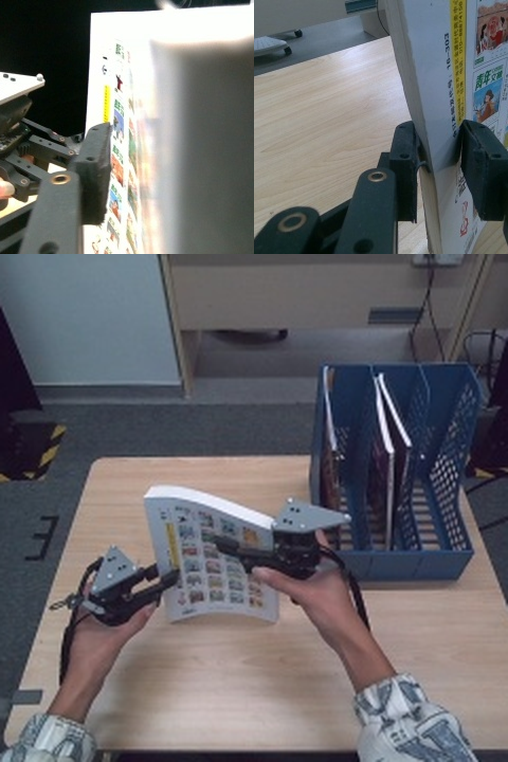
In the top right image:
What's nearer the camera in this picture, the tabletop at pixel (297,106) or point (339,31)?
The tabletop at pixel (297,106).
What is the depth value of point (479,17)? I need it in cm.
7.6 centimeters, roughly.
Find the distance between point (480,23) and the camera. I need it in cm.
That's 7.7 centimeters.
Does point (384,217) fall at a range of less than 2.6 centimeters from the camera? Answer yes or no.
No
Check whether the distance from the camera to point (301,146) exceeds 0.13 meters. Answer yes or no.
Yes
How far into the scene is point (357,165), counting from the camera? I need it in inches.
It's 9.5 inches away.
